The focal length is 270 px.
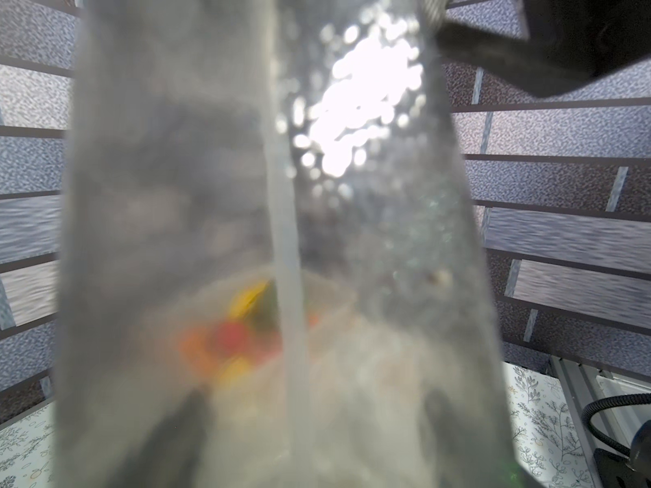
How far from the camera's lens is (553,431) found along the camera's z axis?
16.49 inches

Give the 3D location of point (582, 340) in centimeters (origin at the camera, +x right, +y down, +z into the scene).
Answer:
(49.5, 17.4, 55.3)

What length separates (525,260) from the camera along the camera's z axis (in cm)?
56.5

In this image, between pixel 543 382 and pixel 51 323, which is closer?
pixel 51 323

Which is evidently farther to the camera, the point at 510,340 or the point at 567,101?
the point at 510,340

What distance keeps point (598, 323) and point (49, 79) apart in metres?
1.003

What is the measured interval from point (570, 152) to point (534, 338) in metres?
0.347

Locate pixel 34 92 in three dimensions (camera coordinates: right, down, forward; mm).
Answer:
(-423, -206, 376)

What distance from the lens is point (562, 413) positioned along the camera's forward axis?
17.74 inches

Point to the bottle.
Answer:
[278, 253]

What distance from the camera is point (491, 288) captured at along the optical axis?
60.6cm

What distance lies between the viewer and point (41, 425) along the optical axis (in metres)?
0.371

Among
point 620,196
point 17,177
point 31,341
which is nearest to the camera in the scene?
point 17,177

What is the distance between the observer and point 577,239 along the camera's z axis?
1.707ft

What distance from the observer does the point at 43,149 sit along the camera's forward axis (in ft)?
1.290

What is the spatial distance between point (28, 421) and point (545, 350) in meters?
0.903

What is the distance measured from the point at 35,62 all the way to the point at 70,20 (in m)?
0.085

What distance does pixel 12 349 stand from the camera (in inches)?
15.45
